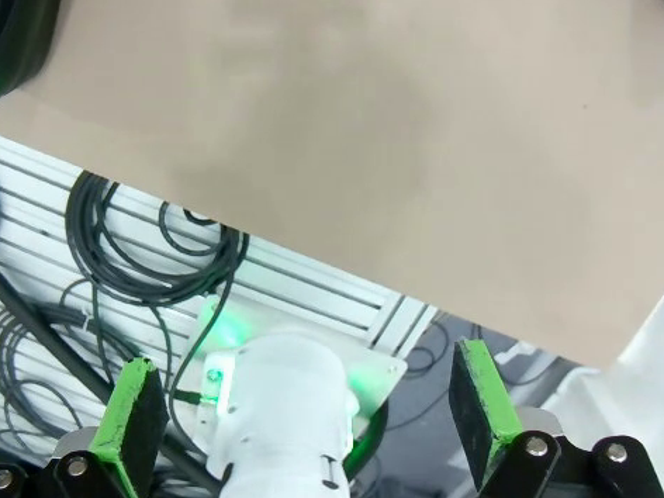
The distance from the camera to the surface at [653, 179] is 0.343 metres.
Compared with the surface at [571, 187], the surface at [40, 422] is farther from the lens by 0.239 metres.
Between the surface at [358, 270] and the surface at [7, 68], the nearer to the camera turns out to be the surface at [7, 68].
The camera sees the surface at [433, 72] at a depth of 0.302 metres.
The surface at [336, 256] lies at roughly 0.354 metres from the camera.
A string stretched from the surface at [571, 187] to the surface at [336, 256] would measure 0.179 metres.
